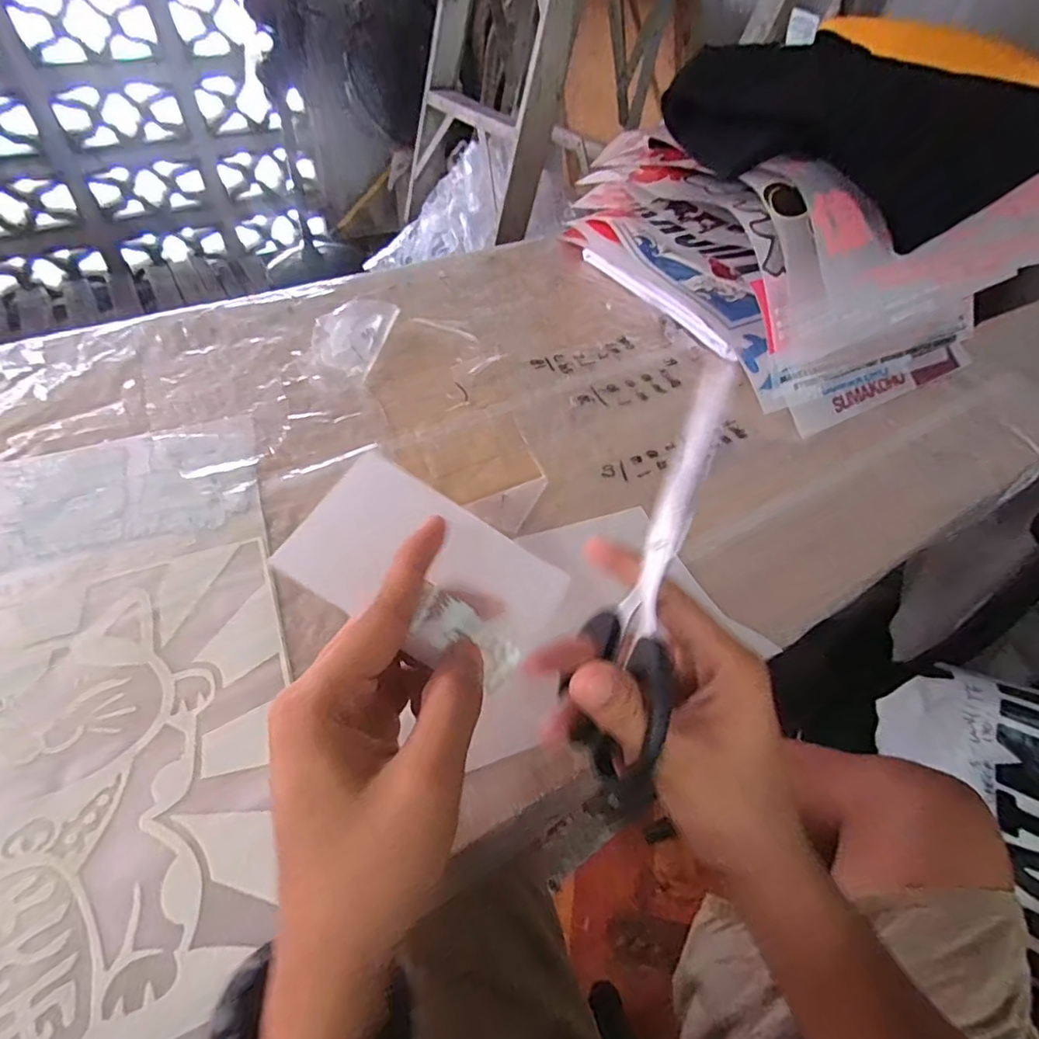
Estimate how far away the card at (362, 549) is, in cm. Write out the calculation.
Edges: (317, 504), (537, 646)
True span ≈ 10.6 cm
Apparent span = √((537 − 317)² + (646 − 504)²) = 262 px
Focal length ≈ 550 px
Distance = focal length × true span ÷ apparent span = 550 × 10.6 ÷ 262 = 22.3 cm
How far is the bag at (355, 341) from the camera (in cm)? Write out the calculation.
Edges: (382, 301), (345, 377)
True span ≈ 8.1 cm
Apparent span = √((382 − 345)² + (377 − 301)²) = 85 px
Distance = focal length × true span ÷ apparent span = 550 × 8.1 ÷ 85 = 52.4 cm
